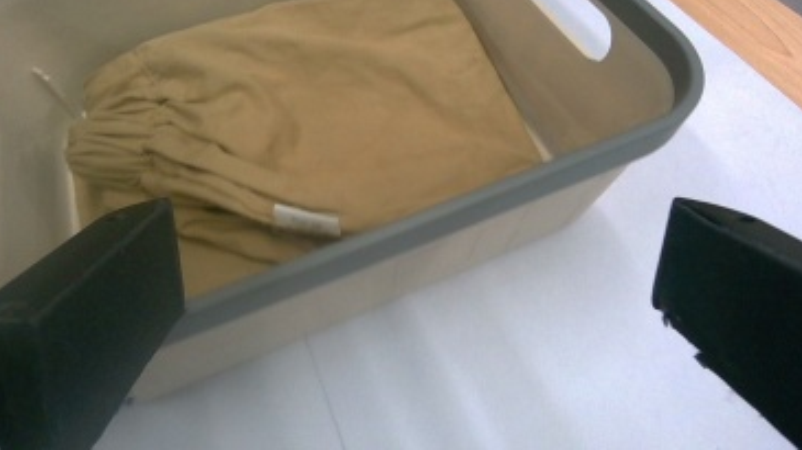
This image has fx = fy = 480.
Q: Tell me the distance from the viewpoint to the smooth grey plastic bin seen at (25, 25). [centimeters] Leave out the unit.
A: 22.3
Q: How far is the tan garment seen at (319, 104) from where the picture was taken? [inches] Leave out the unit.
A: 9.4
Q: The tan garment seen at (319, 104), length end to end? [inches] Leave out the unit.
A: 8.7
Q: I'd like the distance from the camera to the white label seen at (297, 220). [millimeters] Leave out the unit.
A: 194
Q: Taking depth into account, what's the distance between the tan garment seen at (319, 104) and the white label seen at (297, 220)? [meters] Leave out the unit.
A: 0.071
